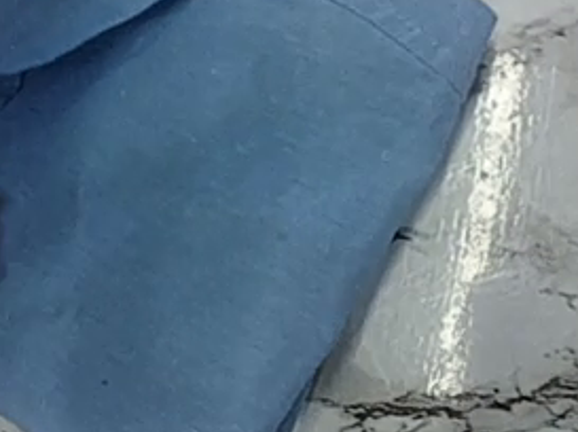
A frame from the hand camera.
Point (574, 73) is less than 33 centimetres from camera, true? True or false?
Answer: true
what depth is point (238, 386) at
Answer: 18.2 centimetres
How far does point (329, 166) lie from the point of view of this shot?
Answer: 18.9 centimetres
Camera distance of point (432, 327)?
Answer: 20.1 centimetres
